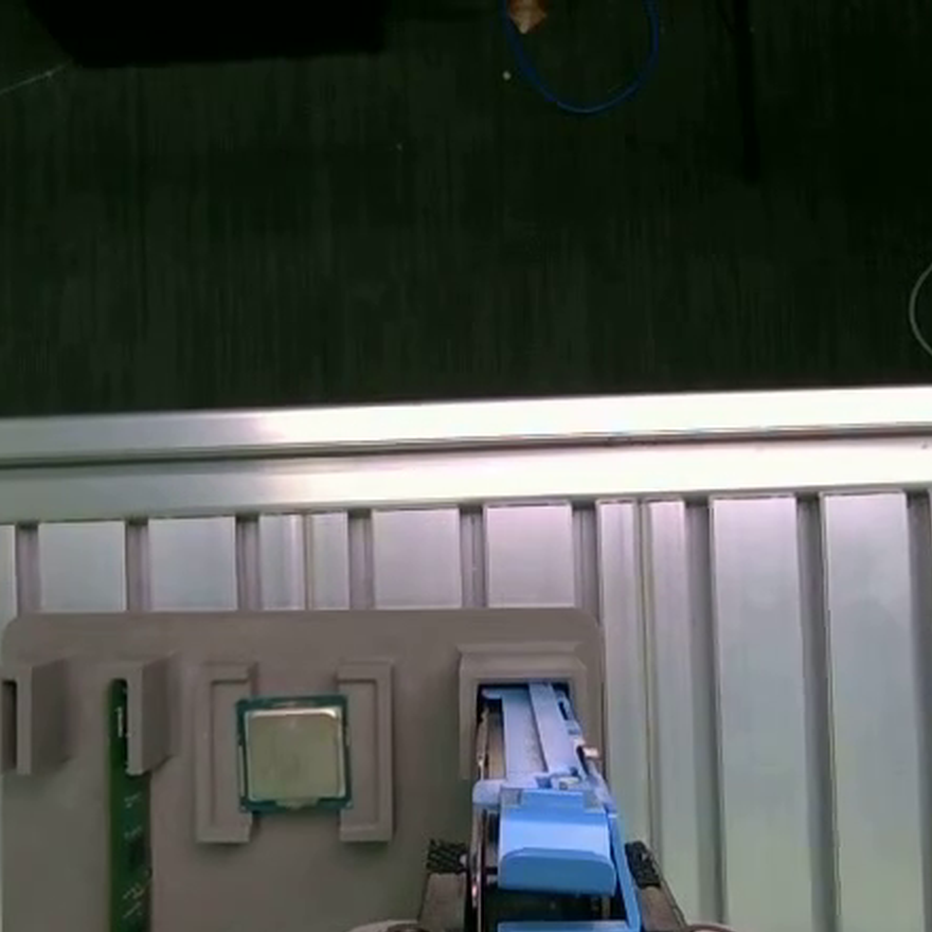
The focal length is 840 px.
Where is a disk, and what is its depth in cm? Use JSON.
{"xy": [536, 731], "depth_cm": 20.7}
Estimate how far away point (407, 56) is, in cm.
113.0
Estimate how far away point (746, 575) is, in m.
0.296
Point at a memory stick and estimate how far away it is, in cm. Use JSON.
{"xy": [121, 850], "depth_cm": 26.6}
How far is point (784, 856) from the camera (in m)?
0.293
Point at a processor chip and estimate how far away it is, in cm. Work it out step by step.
Location: (293, 755)
Edges: (291, 697), (297, 810)
Size in the image = √((297 - 291)² + (810 - 697)²) = 113 px
Real size ≈ 3.7 cm
Depth = focal length · real size / size in the image = 840 · 3.7 / 113 = 27.5 cm
